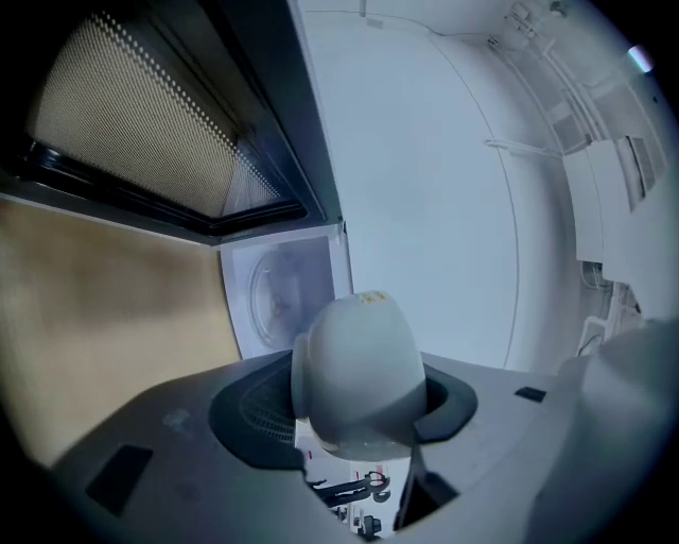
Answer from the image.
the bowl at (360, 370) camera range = 2 inches
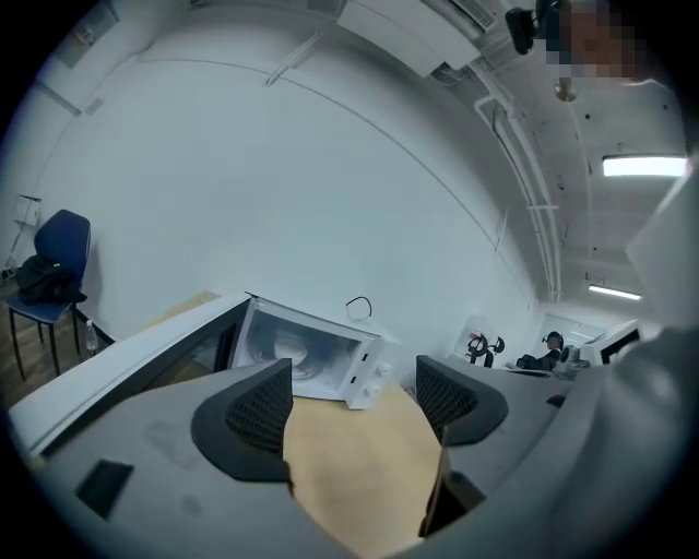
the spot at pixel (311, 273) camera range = 33 inches
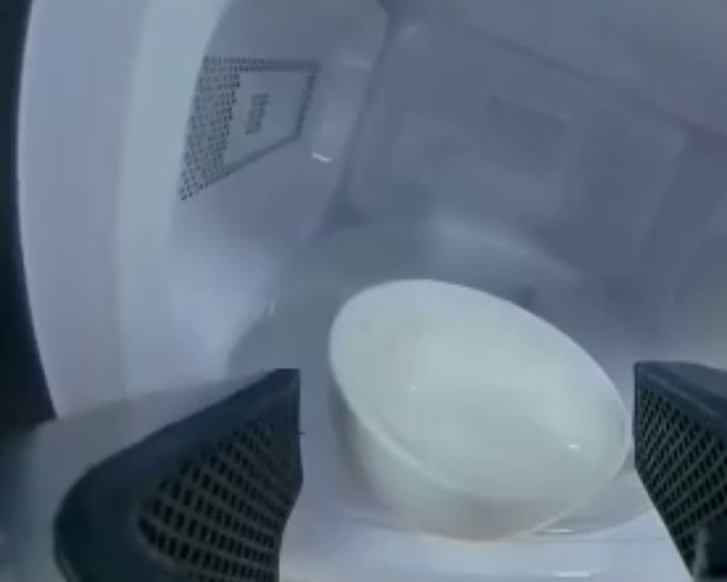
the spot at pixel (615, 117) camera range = 10 inches
